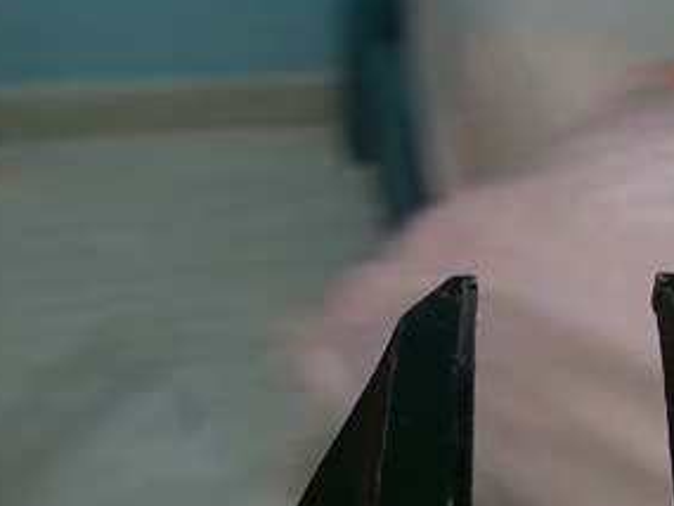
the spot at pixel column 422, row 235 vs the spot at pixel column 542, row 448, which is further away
the spot at pixel column 422, row 235
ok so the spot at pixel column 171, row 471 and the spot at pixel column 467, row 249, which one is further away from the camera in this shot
the spot at pixel column 171, row 471
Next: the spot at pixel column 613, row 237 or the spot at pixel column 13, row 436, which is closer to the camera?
the spot at pixel column 613, row 237
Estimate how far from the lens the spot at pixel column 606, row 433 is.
about 287 millimeters
